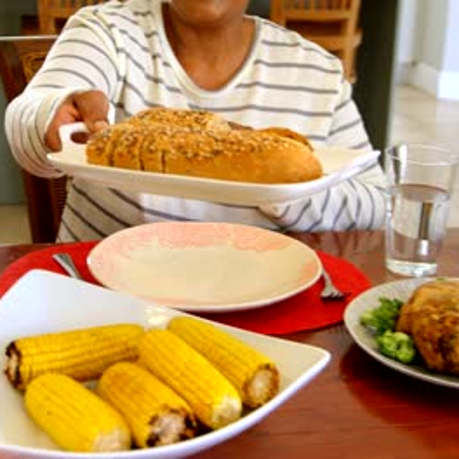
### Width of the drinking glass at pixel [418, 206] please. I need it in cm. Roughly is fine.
7 cm.

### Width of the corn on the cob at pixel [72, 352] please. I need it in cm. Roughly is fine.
4 cm.

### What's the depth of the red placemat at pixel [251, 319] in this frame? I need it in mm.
1334 mm.

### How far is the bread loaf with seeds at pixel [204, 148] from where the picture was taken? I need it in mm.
1383 mm.

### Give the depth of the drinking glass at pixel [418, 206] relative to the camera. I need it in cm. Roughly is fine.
148 cm.

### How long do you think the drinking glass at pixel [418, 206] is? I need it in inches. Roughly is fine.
6 in.

